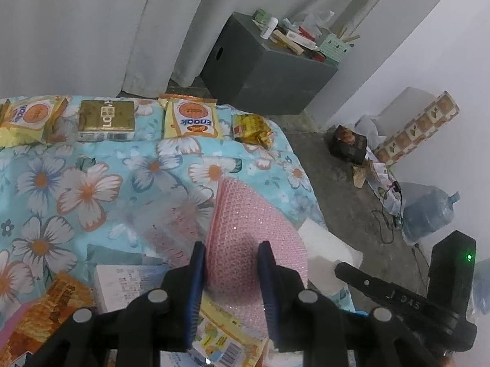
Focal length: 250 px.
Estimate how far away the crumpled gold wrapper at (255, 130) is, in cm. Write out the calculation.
Real size: about 6.5 cm
Endpoints: (231, 125), (274, 135)
Apparent size = sqrt((274 - 231)^2 + (135 - 125)^2) = 44 px
Distance from the camera = focal length * real size / apparent size = 250 * 6.5 / 44 = 36.9 cm
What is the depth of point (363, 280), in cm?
21.1
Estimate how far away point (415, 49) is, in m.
0.90
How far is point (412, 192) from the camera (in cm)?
138.2
